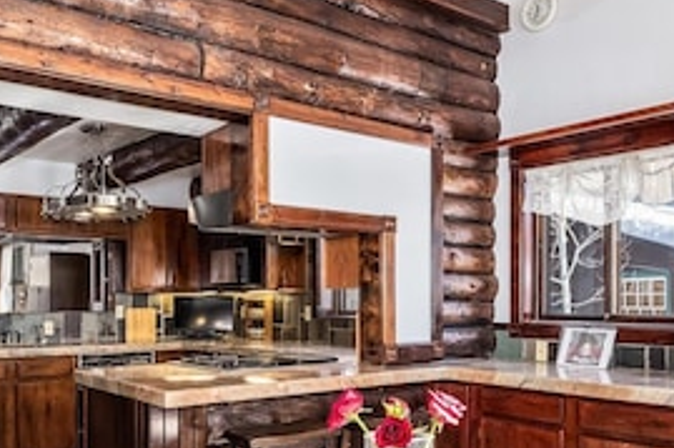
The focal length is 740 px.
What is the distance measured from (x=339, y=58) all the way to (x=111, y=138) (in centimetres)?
301

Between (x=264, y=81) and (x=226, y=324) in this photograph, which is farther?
(x=226, y=324)

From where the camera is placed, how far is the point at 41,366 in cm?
610

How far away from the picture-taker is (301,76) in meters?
4.00

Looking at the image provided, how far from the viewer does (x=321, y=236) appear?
4647 mm

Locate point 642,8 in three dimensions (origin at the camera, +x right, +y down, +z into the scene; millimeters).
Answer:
(1723, -1195, 4293)

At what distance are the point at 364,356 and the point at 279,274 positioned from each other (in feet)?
8.34

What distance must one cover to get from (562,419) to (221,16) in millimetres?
2590

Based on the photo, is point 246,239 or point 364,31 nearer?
point 364,31

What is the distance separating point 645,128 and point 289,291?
3745mm

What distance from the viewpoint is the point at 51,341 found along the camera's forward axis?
280 inches

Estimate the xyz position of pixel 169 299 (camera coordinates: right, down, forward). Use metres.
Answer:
(-1.85, 0.85, 8.07)

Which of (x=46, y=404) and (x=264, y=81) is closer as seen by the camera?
(x=264, y=81)

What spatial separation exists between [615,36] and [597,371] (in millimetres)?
1959

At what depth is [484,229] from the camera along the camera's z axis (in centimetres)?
498

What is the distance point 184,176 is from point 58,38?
15.9 feet

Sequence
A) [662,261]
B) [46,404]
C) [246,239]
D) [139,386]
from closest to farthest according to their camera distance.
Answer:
[139,386] → [662,261] → [46,404] → [246,239]

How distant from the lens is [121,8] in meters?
3.31

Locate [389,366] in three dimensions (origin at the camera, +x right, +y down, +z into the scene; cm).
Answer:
(31, 86, 432)

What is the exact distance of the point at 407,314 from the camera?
177 inches

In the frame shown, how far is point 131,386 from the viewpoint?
3.48m

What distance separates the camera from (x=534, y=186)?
15.7ft

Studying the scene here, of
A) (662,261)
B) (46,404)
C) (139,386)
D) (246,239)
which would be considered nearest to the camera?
(139,386)
